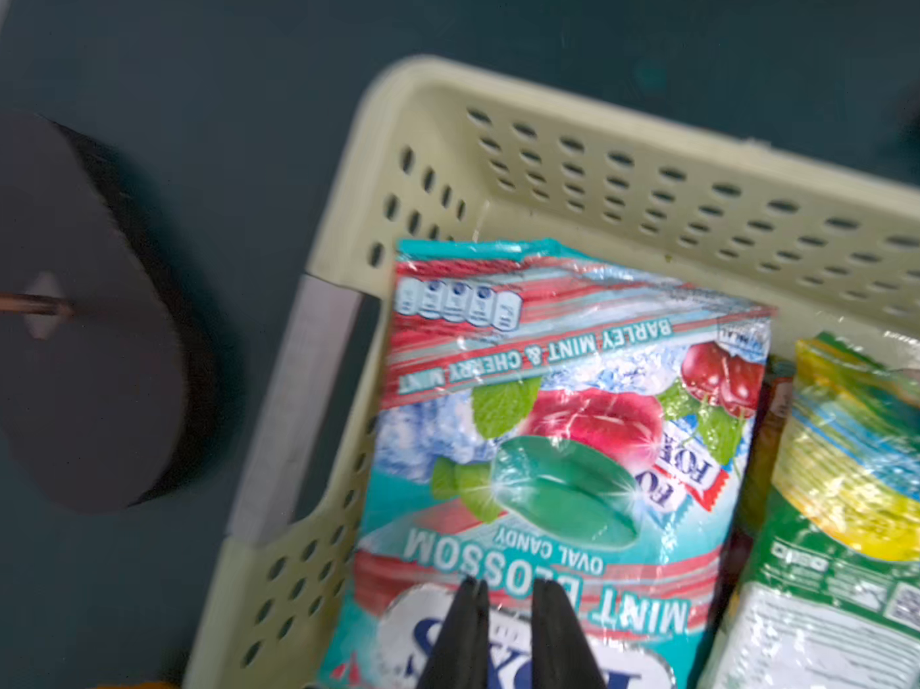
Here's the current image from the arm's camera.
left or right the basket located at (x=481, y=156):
left
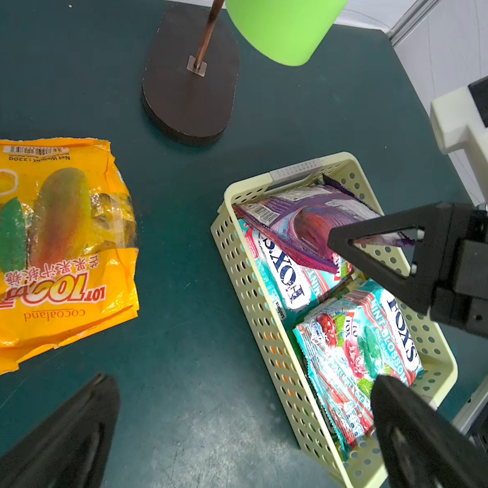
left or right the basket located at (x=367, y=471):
right
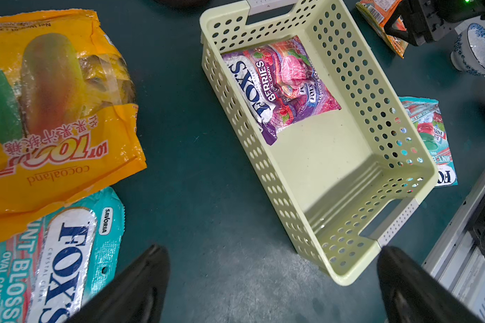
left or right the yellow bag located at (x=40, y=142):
left
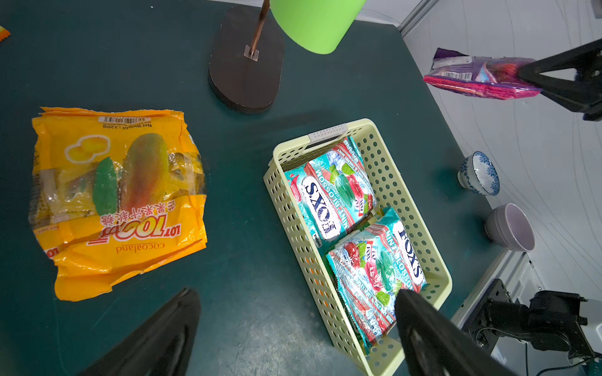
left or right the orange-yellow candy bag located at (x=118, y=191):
left
